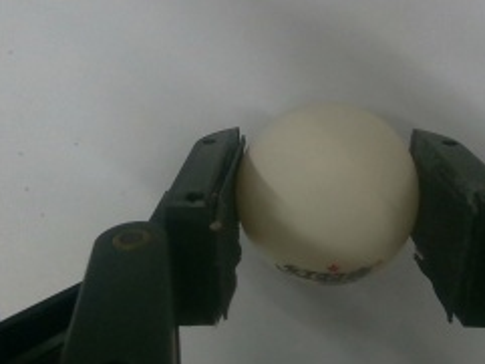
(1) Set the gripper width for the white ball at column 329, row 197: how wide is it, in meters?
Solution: Roughly 0.034 m.
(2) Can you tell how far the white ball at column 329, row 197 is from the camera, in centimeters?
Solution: Roughly 7.5 cm.
